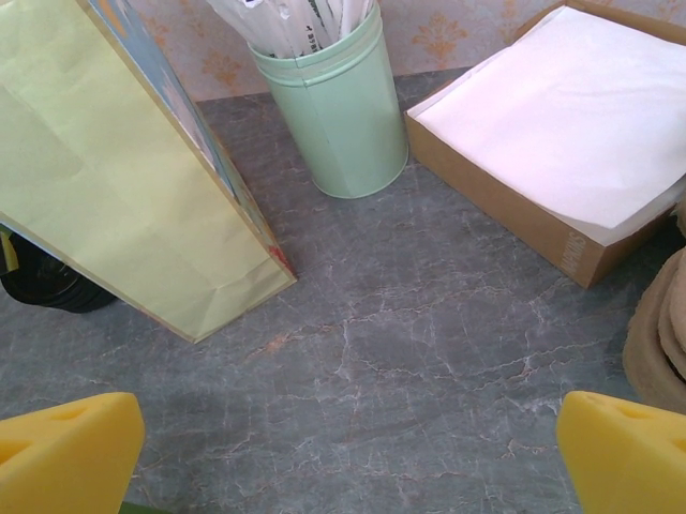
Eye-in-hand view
If arms enter from the left and right edges of the photo and the nearer arm always does the grasp, should the left arm take the paper bag near x=120, y=182?
[1] no [2] yes
[2] yes

Is the paper bag near x=120, y=182's pixel x-coordinate less than half the image width?
[1] yes [2] no
[1] yes

